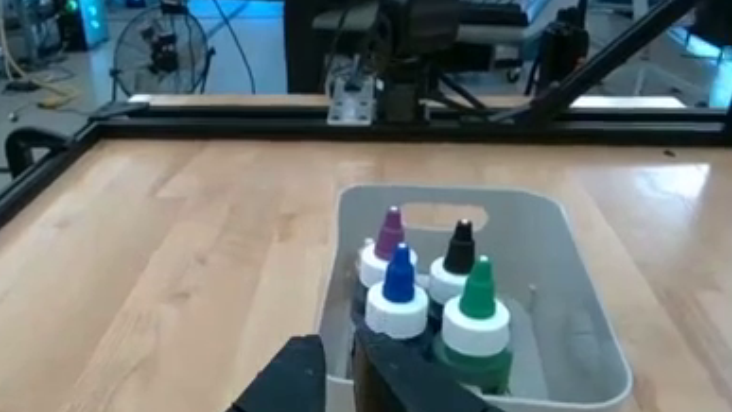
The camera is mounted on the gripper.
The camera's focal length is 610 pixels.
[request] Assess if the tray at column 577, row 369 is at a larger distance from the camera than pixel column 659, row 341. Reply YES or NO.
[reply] NO.
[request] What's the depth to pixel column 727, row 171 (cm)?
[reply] About 65.6 cm.
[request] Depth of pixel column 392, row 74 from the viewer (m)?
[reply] About 0.698 m.
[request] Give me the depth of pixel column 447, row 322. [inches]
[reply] About 10.4 in.
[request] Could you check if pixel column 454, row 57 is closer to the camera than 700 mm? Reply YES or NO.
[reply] NO.
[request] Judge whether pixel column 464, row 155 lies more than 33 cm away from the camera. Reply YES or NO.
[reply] YES.
